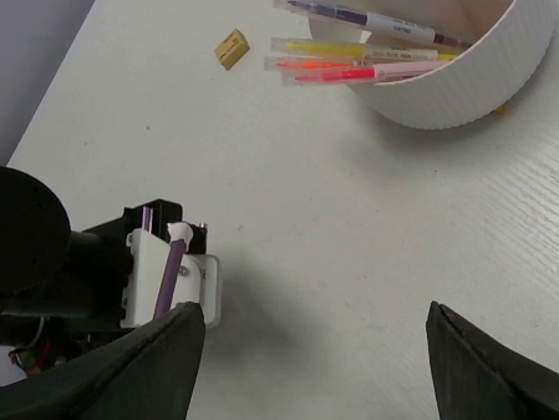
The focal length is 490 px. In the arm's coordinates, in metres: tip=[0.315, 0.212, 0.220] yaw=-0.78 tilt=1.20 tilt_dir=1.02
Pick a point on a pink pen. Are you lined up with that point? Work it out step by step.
Pink pen: pixel (380, 72)
Where the gripper would land if it went straight down: (484, 351)
Offset right in the picture ≈ -0.022 m
Offset up in the picture ≈ 0.153 m
Picture right, in the arm's axes = (cos(yaw), sin(yaw)) = (cos(-0.78), sin(-0.78)) = (0.711, -0.703)
Picture up, in the arm's axes = (-sin(yaw), cos(yaw)) = (0.703, 0.711)
Move = offset right · picture right + offset up · picture up = -0.022 · (0.711, -0.703) + 0.153 · (0.703, 0.711) = (0.092, 0.124) m
Goal = tip + move = (0.315, 0.212) + (0.092, 0.124) = (0.407, 0.336) m
Length of the move = √(0.092² + 0.124²) = 0.154 m
Lined up (within 0.02 m)? 0.154 ≥ 0.02, so no
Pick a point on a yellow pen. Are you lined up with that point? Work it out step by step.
Yellow pen: pixel (366, 52)
Where the gripper would land if it went straight down: (484, 351)
Offset right in the picture ≈ -0.030 m
Offset up in the picture ≈ 0.168 m
Picture right, in the arm's axes = (cos(yaw), sin(yaw)) = (cos(-0.78), sin(-0.78)) = (0.711, -0.703)
Picture up, in the arm's axes = (-sin(yaw), cos(yaw)) = (0.703, 0.711)
Move = offset right · picture right + offset up · picture up = -0.030 · (0.711, -0.703) + 0.168 · (0.703, 0.711) = (0.097, 0.141) m
Goal = tip + move = (0.315, 0.212) + (0.097, 0.141) = (0.412, 0.353) m
Length of the move = √(0.097² + 0.141²) = 0.171 m
Lined up (within 0.02 m)? 0.171 ≥ 0.02, so no
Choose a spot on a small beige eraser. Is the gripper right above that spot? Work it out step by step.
Small beige eraser: pixel (230, 50)
Where the gripper would land if it went straight down: (484, 351)
Offset right in the picture ≈ -0.223 m
Offset up in the picture ≈ 0.299 m
Picture right, in the arm's axes = (cos(yaw), sin(yaw)) = (cos(-0.78), sin(-0.78)) = (0.711, -0.703)
Picture up, in the arm's axes = (-sin(yaw), cos(yaw)) = (0.703, 0.711)
Move = offset right · picture right + offset up · picture up = -0.223 · (0.711, -0.703) + 0.299 · (0.703, 0.711) = (0.052, 0.369) m
Goal = tip + move = (0.315, 0.212) + (0.052, 0.369) = (0.367, 0.581) m
Length of the move = √(0.052² + 0.369²) = 0.373 m
Lined up (within 0.02 m)? 0.373 ≥ 0.02, so no
